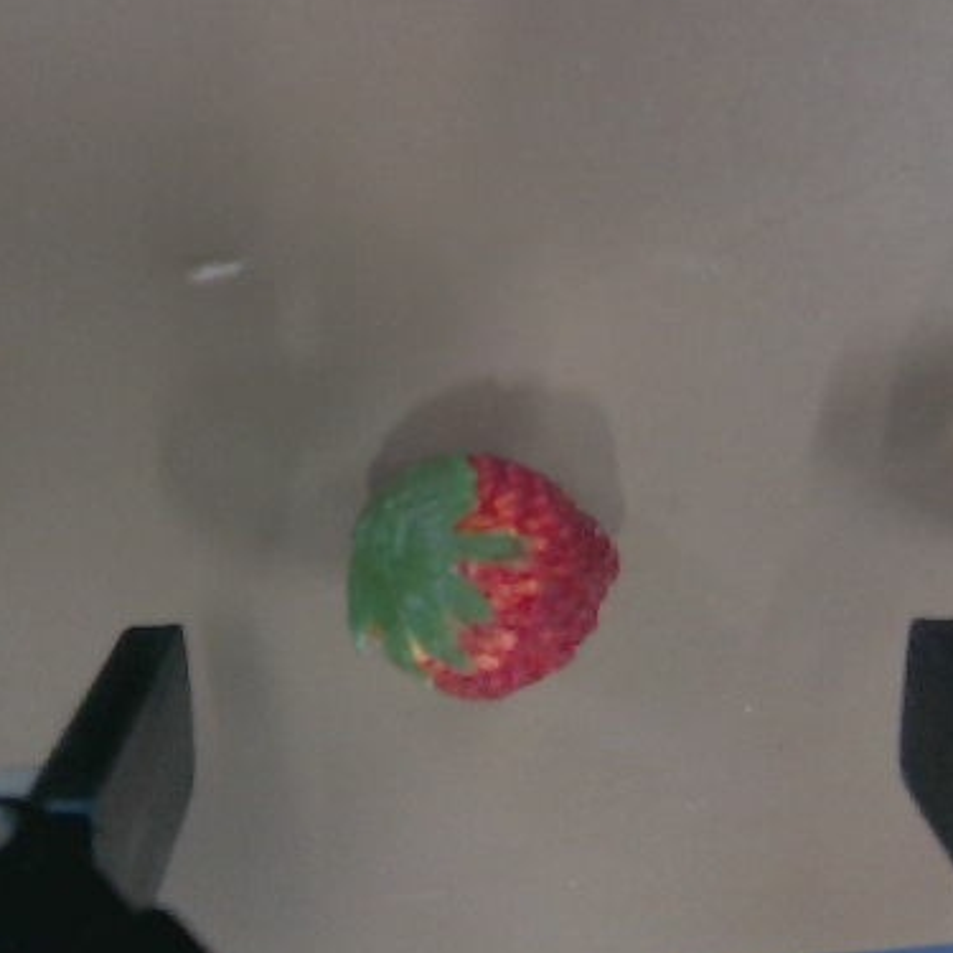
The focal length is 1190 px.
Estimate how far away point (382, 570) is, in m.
0.14
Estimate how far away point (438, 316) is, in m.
0.15
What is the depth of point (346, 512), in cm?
16.2
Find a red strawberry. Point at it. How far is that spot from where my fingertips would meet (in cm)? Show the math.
Where the fingertips would meet: pixel (542, 652), depth ≈ 15.9 cm
Red strawberry: pixel (479, 580), depth ≈ 13.9 cm
Ahead = object depth - fingertip depth = 13.9 - 15.9 = -2.0 cm
Right of the fingertips ≈ -0.9 cm
Down from the fingertips ≈ -1.3 cm
Distance = √(ahead² + right² + down²) = √((-2.0)² + (-0.9)² + (-1.3)²) = 2.5 cm
